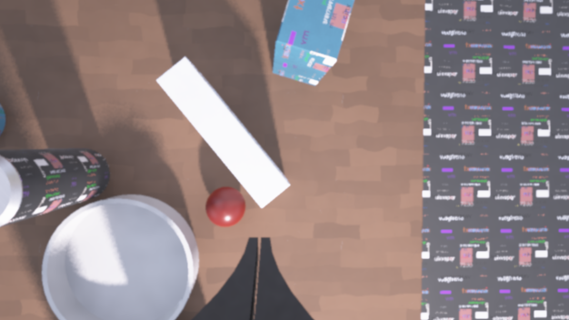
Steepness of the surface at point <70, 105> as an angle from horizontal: 0°
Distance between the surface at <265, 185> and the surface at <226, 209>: 6.0 cm
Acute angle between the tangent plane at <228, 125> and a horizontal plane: 0°
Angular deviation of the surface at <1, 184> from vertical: 90°
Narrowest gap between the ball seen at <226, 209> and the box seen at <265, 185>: 1.4 cm
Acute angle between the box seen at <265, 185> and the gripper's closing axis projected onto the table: 51°
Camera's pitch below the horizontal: 86°
